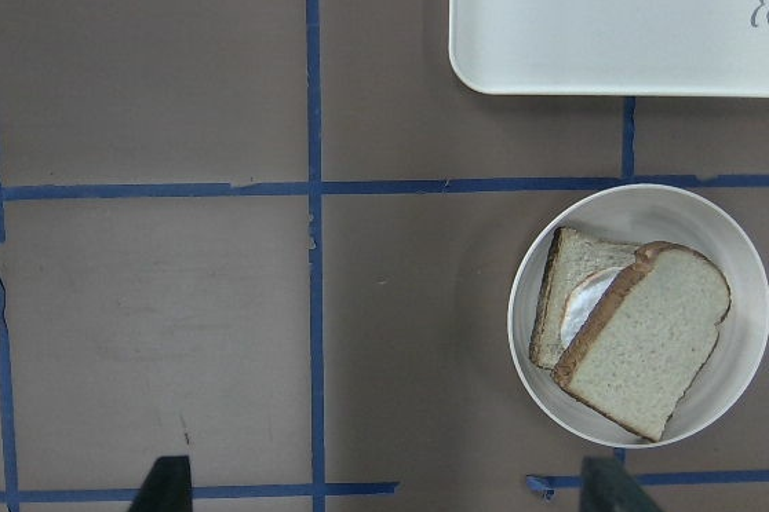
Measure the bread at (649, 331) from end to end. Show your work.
True size ≈ 13.4 cm
Opposite edges: (601, 412), (698, 253)
Size in the image = √((698 - 601)² + (412 - 253)²) = 186 px
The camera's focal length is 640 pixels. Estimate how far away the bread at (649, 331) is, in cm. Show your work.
Distance = focal length · true size / size in the image = 640 · 13.4 / 186 = 46.1 cm
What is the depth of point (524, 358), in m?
0.487
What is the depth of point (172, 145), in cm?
48.1
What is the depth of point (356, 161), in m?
0.485
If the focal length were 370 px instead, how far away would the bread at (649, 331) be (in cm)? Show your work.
Distance = focal length · true size / size in the image = 370 · 13.4 / 186 = 26.7 cm
